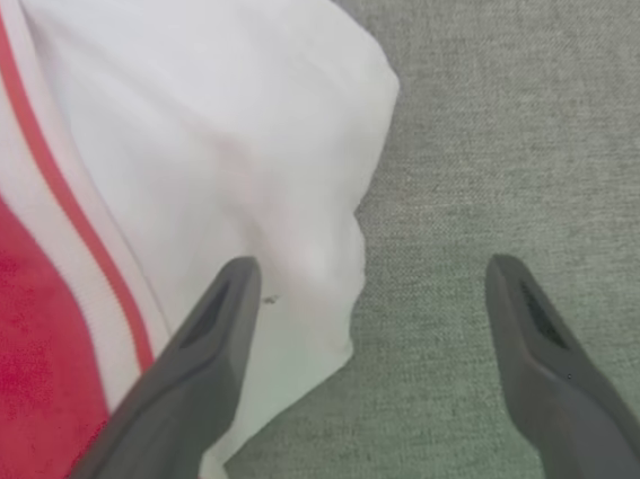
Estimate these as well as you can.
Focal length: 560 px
### From the camera's point of view, which is nearer: the surface at (525, 414) or the surface at (382, 393)?
The surface at (525, 414)

### The surface at (554, 423) and the surface at (538, 127): distance? No need to be exact.
95 mm

### Work out how far the surface at (538, 127) is from the camera's viewpoint. No need to be exact.
151 mm

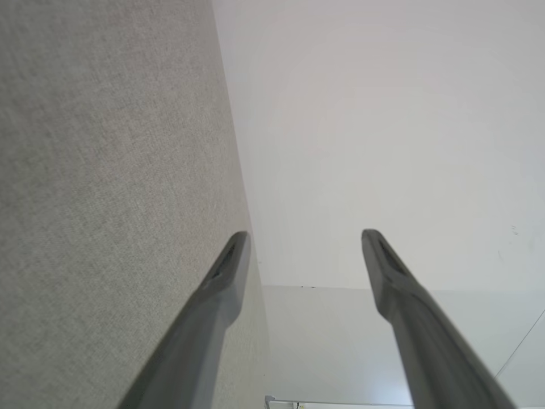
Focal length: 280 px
### From the camera's point of view, which is nearer: the surface at (468, 167) or the surface at (178, 33)?
The surface at (178, 33)

### The surface at (178, 33) and the surface at (110, 359): distance? No need to be exact.
248 mm

### Work out how far the surface at (506, 15) is from the camera's viewpoint. No need to be exact.
386 mm

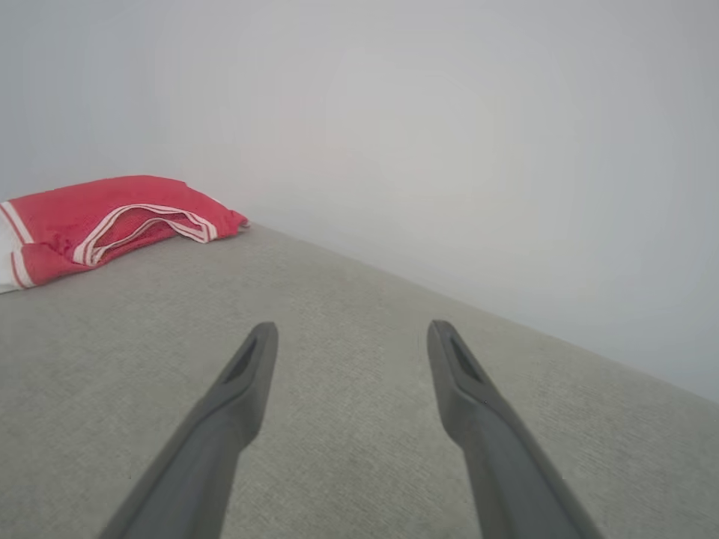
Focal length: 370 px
### From the camera's point of view, which is nearer: the surface at (653, 134) or the surface at (332, 160)?
The surface at (653, 134)

### The surface at (653, 134) and the surface at (526, 106): distance? No need to be exact.
134 mm

### Work out how far the surface at (213, 108) is from the camera's viewpoint. No need to be exact.
659 mm

